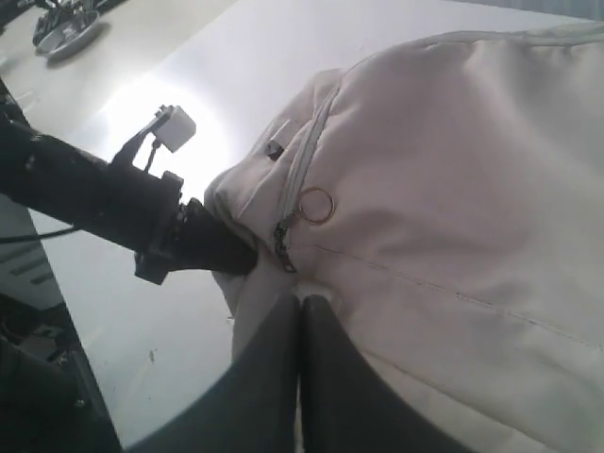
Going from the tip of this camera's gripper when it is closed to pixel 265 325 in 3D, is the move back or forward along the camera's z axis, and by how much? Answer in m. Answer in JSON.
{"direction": "back", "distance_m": 0.022}

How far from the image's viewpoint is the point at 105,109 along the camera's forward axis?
1058mm

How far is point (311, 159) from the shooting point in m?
0.387

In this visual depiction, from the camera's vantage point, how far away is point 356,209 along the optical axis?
375 millimetres

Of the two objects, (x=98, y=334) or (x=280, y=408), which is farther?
(x=98, y=334)

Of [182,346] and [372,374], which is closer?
[372,374]

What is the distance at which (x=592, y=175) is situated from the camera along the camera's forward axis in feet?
0.947

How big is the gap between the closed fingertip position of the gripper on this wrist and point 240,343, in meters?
0.262

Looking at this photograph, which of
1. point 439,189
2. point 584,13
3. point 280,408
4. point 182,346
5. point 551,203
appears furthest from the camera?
point 584,13

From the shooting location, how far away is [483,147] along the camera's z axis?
0.349 meters

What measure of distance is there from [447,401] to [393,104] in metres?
0.225

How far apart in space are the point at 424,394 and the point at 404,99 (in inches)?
8.79

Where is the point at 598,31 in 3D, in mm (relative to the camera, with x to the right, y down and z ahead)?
(214, -126, 337)

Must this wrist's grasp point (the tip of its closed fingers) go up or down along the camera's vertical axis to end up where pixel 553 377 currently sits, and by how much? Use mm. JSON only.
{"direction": "down", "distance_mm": 67}

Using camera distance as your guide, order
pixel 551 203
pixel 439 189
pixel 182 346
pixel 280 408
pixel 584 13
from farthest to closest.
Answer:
pixel 584 13 → pixel 182 346 → pixel 439 189 → pixel 551 203 → pixel 280 408

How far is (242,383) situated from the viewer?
76mm

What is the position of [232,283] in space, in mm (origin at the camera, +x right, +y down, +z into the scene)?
(-58, 66, 397)

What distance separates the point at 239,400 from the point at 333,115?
0.338 m

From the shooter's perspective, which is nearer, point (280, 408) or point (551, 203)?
point (280, 408)

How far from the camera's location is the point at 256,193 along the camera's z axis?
0.389m

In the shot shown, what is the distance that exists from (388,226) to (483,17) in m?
0.500

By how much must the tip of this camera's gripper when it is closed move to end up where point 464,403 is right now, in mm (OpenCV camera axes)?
(100, 88, 166)

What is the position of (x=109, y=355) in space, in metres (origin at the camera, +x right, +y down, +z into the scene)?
(-0.228, 0.178, 0.561)

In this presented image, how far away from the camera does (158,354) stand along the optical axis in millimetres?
533

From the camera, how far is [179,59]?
1068mm

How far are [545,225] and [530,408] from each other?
0.377 ft

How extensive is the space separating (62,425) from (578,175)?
0.549 meters
